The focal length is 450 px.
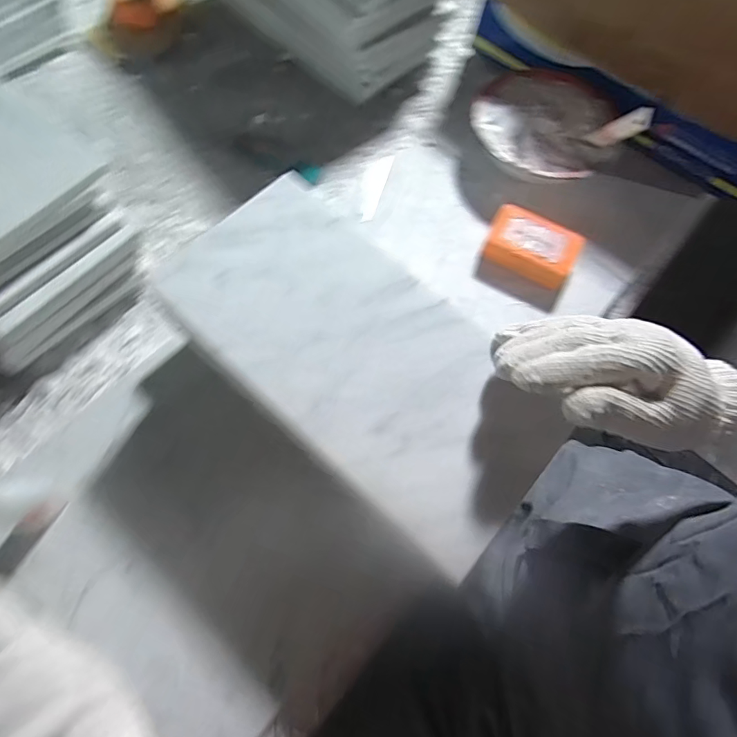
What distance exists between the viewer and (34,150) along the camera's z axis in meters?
0.387

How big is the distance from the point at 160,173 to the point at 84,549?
0.417 meters

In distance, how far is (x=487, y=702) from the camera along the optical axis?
392mm

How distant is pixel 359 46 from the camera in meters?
0.519

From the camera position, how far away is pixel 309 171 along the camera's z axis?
0.547 meters

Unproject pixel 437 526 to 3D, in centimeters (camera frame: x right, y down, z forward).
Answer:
(4.4, 10.0, 28.5)

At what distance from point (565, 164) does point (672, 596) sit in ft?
1.460

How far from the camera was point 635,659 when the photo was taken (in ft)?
0.787

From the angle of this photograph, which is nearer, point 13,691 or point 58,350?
point 13,691

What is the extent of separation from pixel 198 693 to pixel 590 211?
0.634m

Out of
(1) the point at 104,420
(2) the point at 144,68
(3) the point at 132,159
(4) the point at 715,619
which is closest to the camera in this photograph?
(4) the point at 715,619

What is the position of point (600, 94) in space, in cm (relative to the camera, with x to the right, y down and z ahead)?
(27.3, -32.3, 53.0)

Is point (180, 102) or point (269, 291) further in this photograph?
point (180, 102)

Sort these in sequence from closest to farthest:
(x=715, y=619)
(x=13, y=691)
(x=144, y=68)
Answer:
1. (x=715, y=619)
2. (x=13, y=691)
3. (x=144, y=68)

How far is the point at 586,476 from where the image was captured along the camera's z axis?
46.1cm

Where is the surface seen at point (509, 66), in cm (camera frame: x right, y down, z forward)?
(18.7, -40.2, 59.8)

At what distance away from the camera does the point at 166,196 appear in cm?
52.8

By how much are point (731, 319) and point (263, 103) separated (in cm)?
155.0

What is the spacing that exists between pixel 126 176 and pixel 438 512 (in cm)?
52.0

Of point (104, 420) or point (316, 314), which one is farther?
point (104, 420)

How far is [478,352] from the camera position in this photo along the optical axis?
1.085 feet

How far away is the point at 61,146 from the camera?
1.303 ft

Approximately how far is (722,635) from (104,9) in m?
0.917
